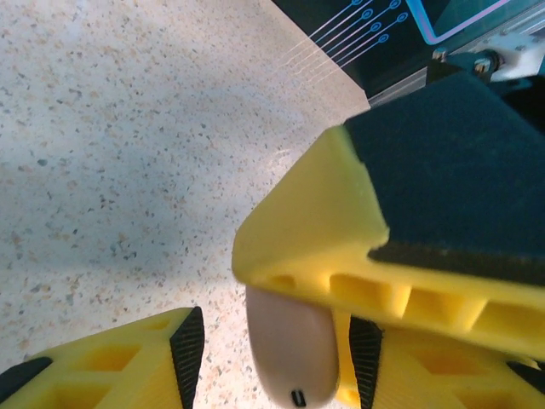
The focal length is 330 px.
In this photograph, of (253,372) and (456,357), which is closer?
(456,357)

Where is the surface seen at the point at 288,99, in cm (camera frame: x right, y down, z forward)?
(1.7, -11.5, 36.4)

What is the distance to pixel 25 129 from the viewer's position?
0.14 meters

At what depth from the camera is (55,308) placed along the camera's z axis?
0.12m

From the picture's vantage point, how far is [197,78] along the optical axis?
0.24 meters

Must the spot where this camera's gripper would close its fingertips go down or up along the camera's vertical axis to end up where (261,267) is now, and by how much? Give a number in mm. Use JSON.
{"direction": "up", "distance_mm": 21}

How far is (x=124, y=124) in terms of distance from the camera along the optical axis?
0.18 meters

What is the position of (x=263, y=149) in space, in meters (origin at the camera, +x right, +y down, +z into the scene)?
(-0.008, -0.046, 0.281)

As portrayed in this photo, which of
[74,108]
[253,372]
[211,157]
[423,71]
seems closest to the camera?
[74,108]

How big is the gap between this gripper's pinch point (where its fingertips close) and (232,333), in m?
0.10

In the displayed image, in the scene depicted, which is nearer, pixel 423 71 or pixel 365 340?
pixel 365 340

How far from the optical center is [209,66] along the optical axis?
10.35 inches

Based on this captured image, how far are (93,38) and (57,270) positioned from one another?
0.424 feet

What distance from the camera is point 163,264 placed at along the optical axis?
0.538 ft

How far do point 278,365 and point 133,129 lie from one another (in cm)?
15.1

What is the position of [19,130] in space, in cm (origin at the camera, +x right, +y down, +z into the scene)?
(-10.3, -3.0, 13.3)

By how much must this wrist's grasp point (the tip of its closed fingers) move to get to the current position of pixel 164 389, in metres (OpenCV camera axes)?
(-0.023, 0.003, -0.027)

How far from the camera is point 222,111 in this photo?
0.25 m

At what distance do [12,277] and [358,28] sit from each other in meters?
0.57

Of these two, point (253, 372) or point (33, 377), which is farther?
point (253, 372)

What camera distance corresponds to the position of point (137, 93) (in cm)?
19.1

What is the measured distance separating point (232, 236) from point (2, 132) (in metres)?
0.12

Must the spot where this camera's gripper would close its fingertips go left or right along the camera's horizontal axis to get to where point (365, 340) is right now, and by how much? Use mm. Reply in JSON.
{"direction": "right", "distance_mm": 21}

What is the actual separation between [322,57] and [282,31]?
4.86 inches

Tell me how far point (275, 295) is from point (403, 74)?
71.7cm

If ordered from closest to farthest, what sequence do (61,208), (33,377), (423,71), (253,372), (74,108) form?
(33,377) < (61,208) < (74,108) < (253,372) < (423,71)

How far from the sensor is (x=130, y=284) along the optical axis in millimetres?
147
